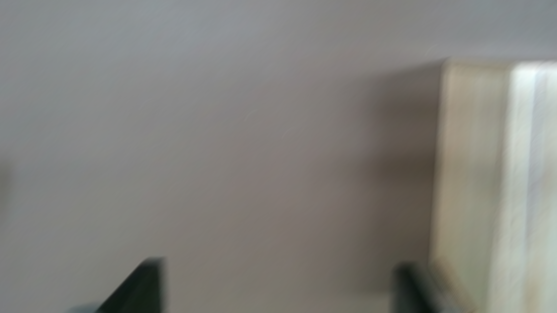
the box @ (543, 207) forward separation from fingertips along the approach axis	27.0 centimeters
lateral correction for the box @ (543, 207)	27.9 centimeters right
